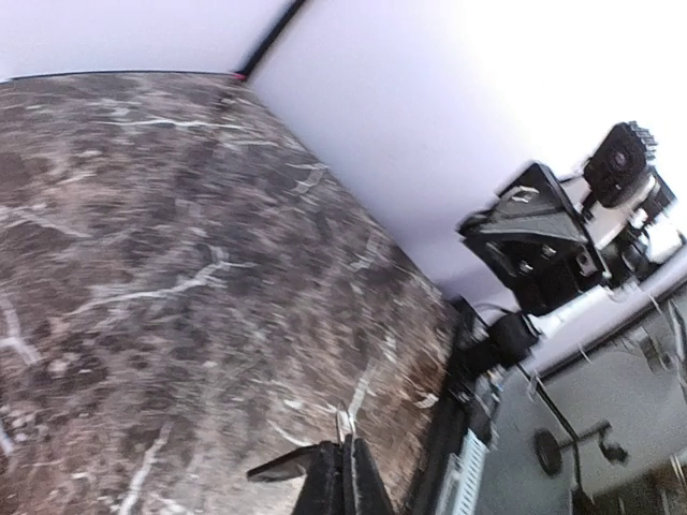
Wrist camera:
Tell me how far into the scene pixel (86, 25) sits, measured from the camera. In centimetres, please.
37 centimetres

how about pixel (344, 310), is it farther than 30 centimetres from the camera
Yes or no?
Yes

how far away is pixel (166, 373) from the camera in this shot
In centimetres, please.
28 centimetres

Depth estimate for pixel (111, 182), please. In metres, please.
0.35 metres

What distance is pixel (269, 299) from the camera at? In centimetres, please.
41 centimetres

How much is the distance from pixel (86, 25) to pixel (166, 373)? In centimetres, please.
49 centimetres

